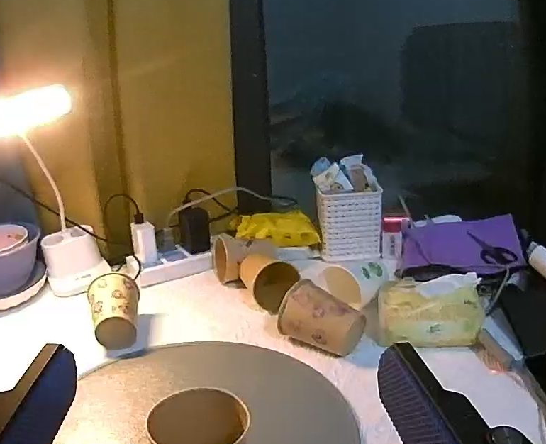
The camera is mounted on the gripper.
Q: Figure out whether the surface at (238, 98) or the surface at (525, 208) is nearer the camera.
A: Pretty sure it's the surface at (238, 98).
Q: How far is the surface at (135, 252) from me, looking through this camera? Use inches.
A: 27.0in from the camera.
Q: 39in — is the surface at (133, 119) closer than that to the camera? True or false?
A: True.
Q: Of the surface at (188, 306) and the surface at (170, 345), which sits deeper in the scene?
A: The surface at (188, 306).
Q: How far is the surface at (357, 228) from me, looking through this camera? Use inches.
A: Somewhere near 27.3in.
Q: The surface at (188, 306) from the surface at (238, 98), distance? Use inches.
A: 14.2in
